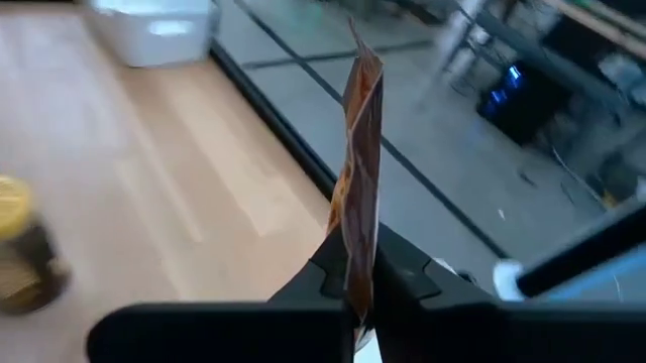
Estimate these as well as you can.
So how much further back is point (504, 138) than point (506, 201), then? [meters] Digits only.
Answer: 0.52
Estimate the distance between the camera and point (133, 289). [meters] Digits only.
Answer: 0.28
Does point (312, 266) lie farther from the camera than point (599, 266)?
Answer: No.
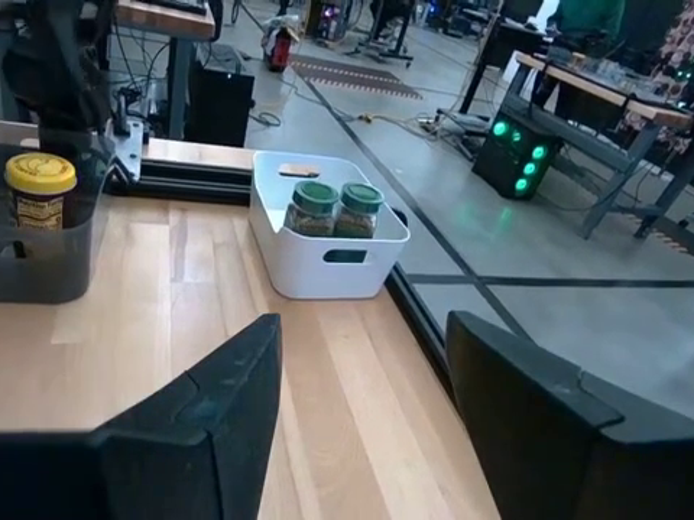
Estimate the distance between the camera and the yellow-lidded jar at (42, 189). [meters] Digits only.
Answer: 0.34
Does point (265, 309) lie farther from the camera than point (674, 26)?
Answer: No.
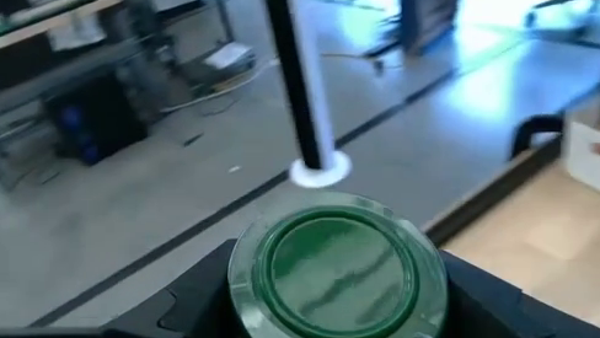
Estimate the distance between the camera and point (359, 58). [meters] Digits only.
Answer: 3.04
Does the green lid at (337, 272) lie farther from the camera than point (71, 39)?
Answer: No.
